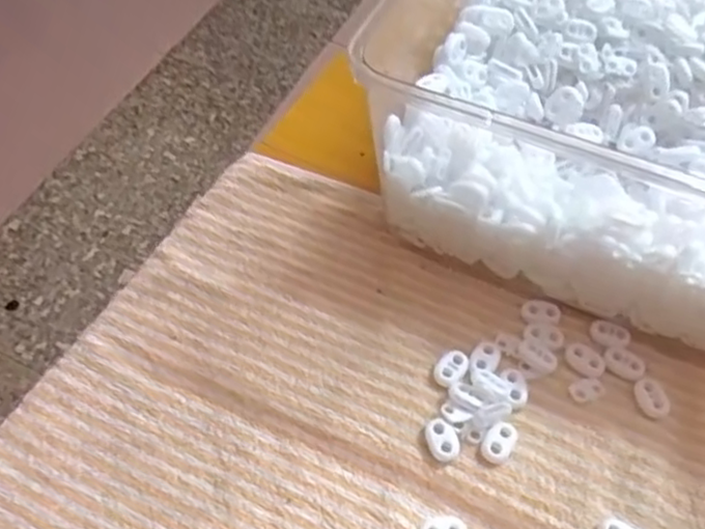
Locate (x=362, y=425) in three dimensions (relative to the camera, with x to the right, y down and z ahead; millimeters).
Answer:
(5, 84, 371)

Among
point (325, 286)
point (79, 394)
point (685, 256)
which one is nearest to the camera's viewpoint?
point (685, 256)

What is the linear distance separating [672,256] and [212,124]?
3.255 ft

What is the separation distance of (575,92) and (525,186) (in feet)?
0.285

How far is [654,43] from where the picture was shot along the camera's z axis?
17.10 inches

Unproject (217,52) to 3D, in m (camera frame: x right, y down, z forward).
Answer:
(-0.244, -0.383, 1.288)

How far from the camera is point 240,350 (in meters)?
0.394

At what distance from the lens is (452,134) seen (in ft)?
1.268

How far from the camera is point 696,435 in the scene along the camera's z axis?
14.52 inches

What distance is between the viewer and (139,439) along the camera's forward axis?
362 mm

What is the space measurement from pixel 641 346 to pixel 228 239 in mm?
248

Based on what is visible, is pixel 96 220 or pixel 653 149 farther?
pixel 96 220

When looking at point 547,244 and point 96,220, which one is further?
point 96,220

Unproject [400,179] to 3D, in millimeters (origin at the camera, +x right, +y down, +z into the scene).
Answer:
(26, -46, 385)

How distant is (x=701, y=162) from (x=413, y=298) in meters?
0.181

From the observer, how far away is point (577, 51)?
435 mm

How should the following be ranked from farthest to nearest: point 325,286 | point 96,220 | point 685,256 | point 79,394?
point 96,220 > point 325,286 > point 79,394 > point 685,256

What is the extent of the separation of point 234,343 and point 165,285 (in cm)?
5.8

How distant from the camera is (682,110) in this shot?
417mm

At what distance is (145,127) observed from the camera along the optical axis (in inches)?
47.36

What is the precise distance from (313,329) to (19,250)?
2.618 feet

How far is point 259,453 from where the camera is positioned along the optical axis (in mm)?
360

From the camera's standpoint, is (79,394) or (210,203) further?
(210,203)
